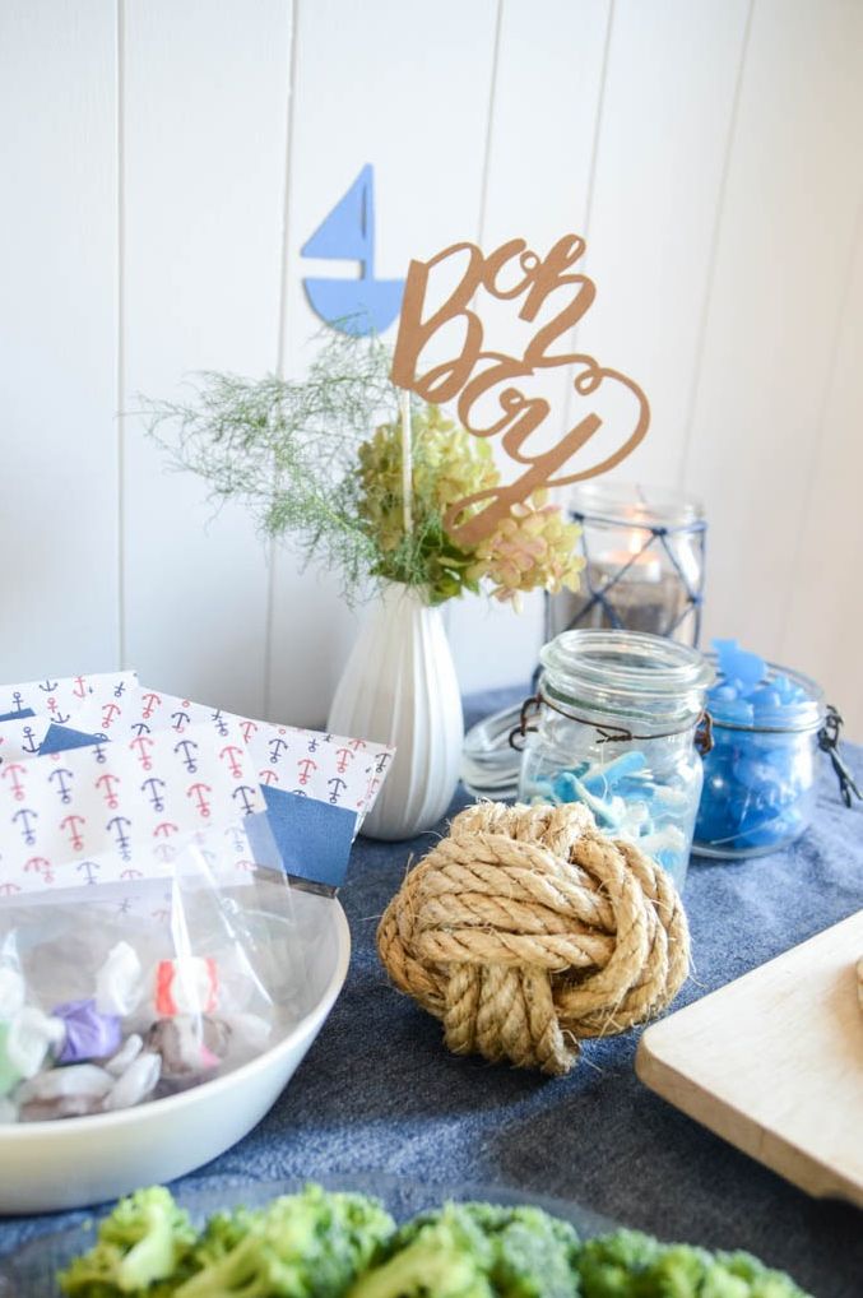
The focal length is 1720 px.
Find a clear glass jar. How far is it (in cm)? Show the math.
Position in the image: (621, 737)
Endpoints: (584, 631), (677, 885)
Span in pixels = sqrt((677 - 584)**2 + (885 - 631)**2) = 270 px
Real span ~ 11.9 cm
Distance = focal length * real span / span in pixels = 1720 * 11.9 / 270 = 75.8 cm
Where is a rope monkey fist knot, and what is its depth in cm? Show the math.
Position in the image: (533, 935)
Endpoints: (380, 927), (687, 942)
Span in pixels = sqrt((687 - 380)**2 + (942 - 927)**2) = 307 px
Real span ~ 11.4 cm
Distance = focal length * real span / span in pixels = 1720 * 11.4 / 307 = 63.9 cm
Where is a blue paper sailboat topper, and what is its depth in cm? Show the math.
Position in the image: (358, 246)
Endpoints: (357, 335), (366, 163)
Span in pixels = sqrt((366 - 357)**2 + (335 - 163)**2) = 172 px
Real span ~ 8.6 cm
Distance = focal length * real span / span in pixels = 1720 * 8.6 / 172 = 86.0 cm
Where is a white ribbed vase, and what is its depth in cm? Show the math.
Position in the image: (406, 709)
Endpoints: (394, 584), (413, 834)
Span in pixels = sqrt((413 - 394)**2 + (834 - 584)**2) = 251 px
Real span ~ 11.5 cm
Distance = focal length * real span / span in pixels = 1720 * 11.5 / 251 = 78.8 cm
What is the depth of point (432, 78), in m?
0.867
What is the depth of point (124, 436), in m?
0.818
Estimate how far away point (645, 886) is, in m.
0.640
